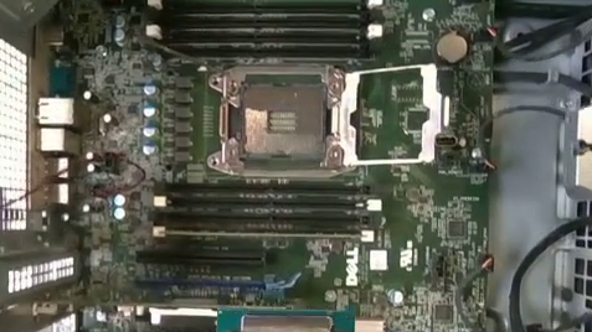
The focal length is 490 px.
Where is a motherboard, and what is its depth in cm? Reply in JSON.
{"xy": [287, 143], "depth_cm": 33.7}
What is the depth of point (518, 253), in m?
0.351
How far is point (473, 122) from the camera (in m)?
0.335
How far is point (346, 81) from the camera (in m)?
0.327
